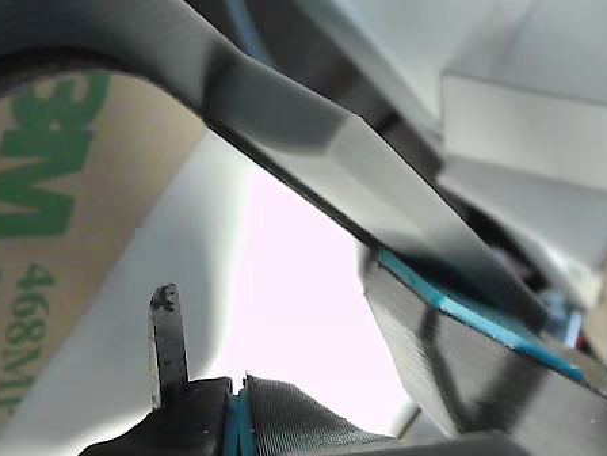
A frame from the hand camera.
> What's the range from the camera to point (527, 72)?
33.0 cm.
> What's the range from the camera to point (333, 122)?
11.0 cm.
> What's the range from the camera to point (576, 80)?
31.8 cm.
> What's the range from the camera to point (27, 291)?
10.5 cm.
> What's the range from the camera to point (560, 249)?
31.3 cm.
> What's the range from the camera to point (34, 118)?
9.5 cm.
